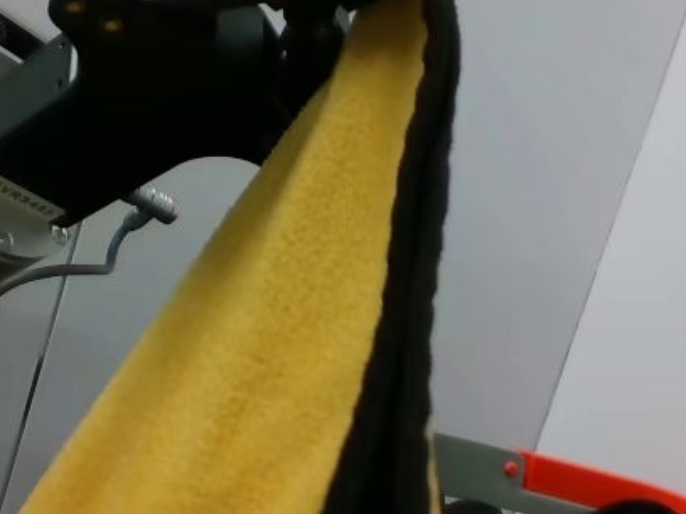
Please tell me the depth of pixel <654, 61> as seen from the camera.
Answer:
79.2 cm.
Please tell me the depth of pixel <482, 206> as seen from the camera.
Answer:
75.8 cm.
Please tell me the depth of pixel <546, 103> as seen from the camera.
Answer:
76.4 cm.
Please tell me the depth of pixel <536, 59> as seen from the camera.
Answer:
75.5 cm.
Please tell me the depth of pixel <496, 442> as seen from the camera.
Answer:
79.6 cm.
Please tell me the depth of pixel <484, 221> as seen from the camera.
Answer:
76.0 cm.
